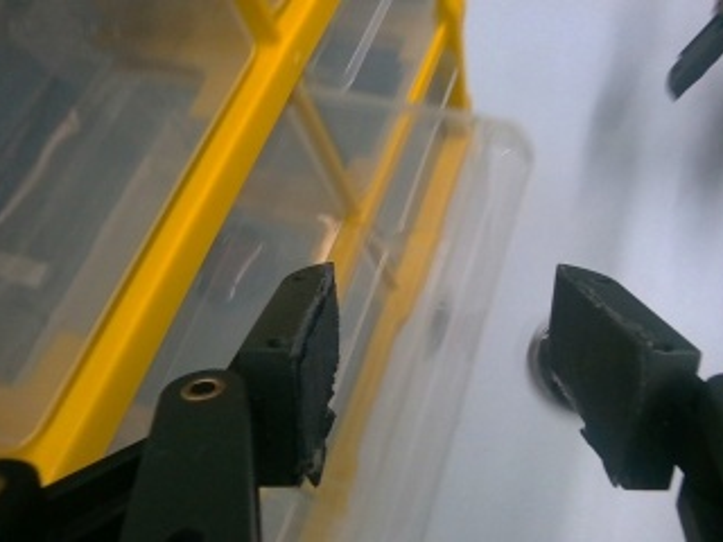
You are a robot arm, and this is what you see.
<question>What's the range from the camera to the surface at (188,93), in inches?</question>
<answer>5.3 in from the camera.</answer>
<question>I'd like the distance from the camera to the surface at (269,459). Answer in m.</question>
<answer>Around 0.074 m.</answer>
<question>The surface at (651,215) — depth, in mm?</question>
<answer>310 mm.</answer>
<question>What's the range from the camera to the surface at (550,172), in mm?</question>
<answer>About 340 mm.</answer>
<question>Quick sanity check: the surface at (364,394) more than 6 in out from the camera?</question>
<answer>Yes.</answer>
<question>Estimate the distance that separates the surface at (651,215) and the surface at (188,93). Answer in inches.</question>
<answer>Just about 11.7 in.</answer>
